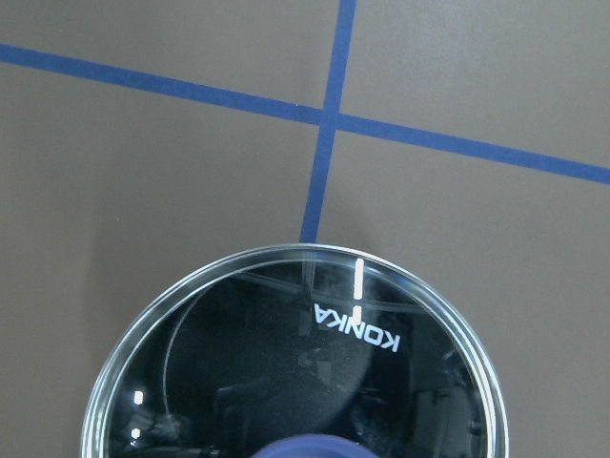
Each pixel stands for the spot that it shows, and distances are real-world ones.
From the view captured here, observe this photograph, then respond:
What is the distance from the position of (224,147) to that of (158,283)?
90mm

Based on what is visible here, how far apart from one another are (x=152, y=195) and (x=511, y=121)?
0.225 m

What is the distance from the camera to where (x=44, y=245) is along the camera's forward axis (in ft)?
0.839

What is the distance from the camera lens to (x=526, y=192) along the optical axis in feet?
0.921

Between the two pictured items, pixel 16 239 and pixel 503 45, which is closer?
pixel 16 239

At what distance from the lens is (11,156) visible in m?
0.253

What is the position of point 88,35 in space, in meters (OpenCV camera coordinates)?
(-0.125, -0.113, 0.255)

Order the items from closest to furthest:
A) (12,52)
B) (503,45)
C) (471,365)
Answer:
1. (471,365)
2. (12,52)
3. (503,45)

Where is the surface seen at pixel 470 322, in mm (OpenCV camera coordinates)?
(105, 58, 280)

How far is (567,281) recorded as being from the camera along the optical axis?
28.5 centimetres

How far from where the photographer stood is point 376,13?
26.9cm

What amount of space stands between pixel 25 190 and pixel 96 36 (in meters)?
0.098

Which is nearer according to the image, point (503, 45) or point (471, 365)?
point (471, 365)

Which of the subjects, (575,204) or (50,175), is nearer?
(50,175)

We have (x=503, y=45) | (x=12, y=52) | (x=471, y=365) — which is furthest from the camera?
(x=503, y=45)

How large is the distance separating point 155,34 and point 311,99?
98mm

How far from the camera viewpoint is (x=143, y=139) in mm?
259

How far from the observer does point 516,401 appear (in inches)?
11.19

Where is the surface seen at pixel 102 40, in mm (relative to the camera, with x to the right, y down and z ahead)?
(-117, -110, 256)

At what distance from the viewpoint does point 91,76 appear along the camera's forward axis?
0.839ft

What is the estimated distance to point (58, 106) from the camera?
255 mm

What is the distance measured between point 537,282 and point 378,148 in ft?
0.438

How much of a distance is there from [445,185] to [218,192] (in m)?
0.140
